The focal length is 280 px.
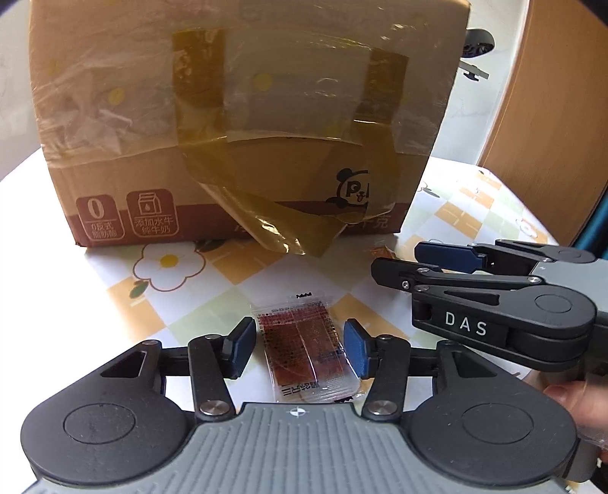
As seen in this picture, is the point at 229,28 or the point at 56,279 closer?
the point at 229,28

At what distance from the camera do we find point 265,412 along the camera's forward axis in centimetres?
6.2

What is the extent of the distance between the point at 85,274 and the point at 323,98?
210 millimetres

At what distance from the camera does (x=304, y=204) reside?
0.205 m

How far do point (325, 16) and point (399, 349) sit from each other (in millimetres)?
159

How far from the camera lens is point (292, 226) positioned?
0.153 meters

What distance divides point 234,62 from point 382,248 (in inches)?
7.18

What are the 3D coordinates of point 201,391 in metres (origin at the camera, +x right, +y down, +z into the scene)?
(-0.025, 0.035, 0.069)

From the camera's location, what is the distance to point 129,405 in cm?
5.7

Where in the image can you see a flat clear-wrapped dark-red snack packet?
(304, 353)

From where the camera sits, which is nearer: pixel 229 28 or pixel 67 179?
pixel 229 28

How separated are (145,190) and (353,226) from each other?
16.0 centimetres

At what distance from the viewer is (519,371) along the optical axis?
15.9 cm

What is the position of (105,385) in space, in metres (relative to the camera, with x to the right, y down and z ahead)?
(-0.053, 0.035, 0.062)

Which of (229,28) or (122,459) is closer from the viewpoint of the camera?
(122,459)

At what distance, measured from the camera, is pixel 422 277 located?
12.8 centimetres

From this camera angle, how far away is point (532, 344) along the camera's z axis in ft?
0.228

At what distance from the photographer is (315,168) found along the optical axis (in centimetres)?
18.5
